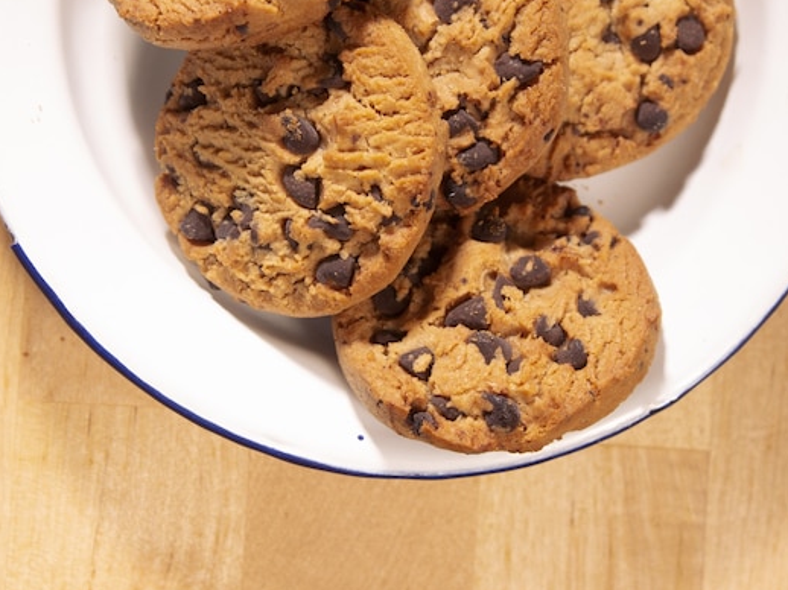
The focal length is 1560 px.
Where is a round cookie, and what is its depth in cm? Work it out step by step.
Position in the image: (504, 327)
Opposite edges: (352, 388), (644, 269)
Size in the image = sqrt((644 - 352)**2 + (388 - 269)**2) = 315 px
Real size ~ 6.5 cm
Depth = focal length * real size / size in the image = 1560 * 6.5 / 315 = 32.2 cm
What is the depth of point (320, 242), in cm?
31.0
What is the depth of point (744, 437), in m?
0.373
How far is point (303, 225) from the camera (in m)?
0.309
